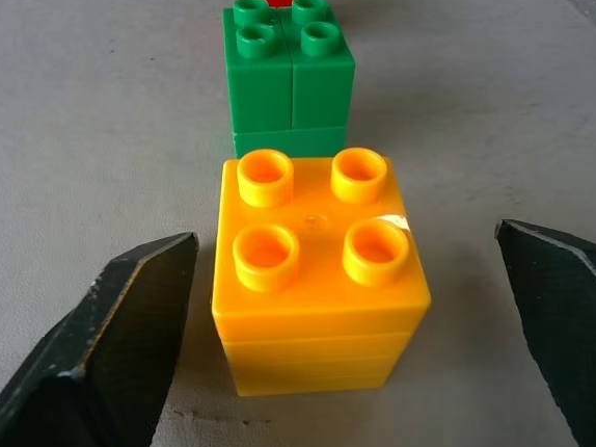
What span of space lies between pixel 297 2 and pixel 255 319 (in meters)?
0.09

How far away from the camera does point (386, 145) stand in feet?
0.43

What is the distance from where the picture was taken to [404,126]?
0.444 feet

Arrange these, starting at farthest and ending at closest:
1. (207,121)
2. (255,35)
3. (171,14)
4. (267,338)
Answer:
(171,14), (207,121), (255,35), (267,338)

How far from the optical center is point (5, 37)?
0.17 m

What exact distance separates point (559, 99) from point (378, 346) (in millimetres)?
132

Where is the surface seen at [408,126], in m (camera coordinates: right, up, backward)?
(0.037, 0.032, -0.135)

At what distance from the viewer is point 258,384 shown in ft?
0.27

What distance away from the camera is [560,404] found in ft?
0.24

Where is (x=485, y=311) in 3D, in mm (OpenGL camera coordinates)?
(43, -20, -93)

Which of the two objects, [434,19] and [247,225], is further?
[434,19]

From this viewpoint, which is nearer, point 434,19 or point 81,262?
point 81,262

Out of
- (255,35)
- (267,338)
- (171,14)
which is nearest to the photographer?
(267,338)

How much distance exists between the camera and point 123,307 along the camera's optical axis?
0.213 ft

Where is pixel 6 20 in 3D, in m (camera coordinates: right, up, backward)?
(-0.124, 0.087, -0.176)

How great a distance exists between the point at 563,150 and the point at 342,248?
0.340 ft

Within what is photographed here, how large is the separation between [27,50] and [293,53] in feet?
0.41

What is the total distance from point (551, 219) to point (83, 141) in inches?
5.60

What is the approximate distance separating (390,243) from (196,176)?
7.2cm

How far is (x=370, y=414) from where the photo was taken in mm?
84

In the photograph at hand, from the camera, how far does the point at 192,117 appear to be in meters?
0.14

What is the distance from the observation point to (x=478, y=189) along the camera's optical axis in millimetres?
120

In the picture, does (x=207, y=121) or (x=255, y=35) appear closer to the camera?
(x=255, y=35)
